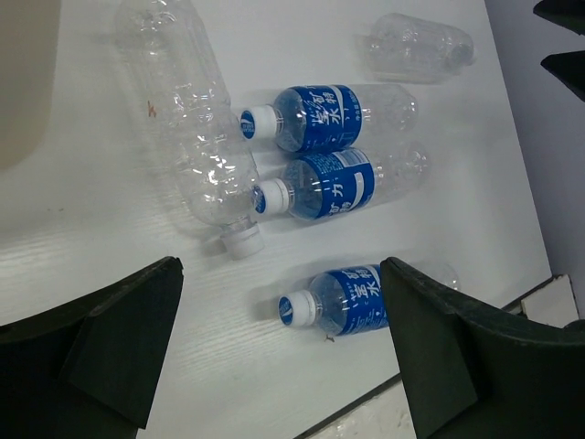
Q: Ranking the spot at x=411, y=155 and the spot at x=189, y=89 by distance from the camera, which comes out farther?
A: the spot at x=411, y=155
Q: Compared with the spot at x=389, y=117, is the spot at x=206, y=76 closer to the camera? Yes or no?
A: yes
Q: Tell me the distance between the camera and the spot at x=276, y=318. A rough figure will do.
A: 33 cm
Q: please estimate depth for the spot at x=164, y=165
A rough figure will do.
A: 30 cm
